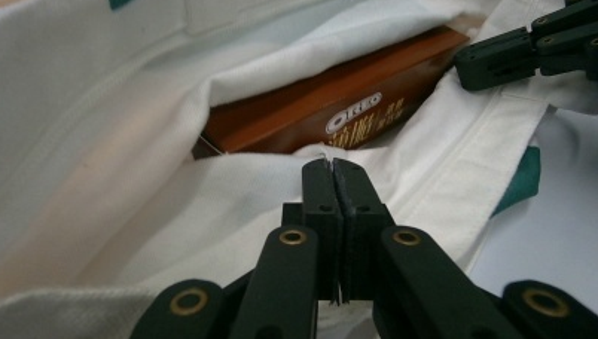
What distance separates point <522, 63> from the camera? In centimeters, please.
In this image, the depth of point <522, 63> is roughly 18.6 centimeters.
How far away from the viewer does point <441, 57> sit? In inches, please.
From the lens, point <441, 57> is about 8.1 inches away.
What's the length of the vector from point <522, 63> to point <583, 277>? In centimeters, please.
A straight line from point <522, 63> to point <583, 277> would be 12.0 centimeters long.
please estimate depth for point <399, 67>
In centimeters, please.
Point <399, 67> sits 18.7 centimeters from the camera.
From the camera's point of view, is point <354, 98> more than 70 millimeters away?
yes
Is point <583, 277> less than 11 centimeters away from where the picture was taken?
no
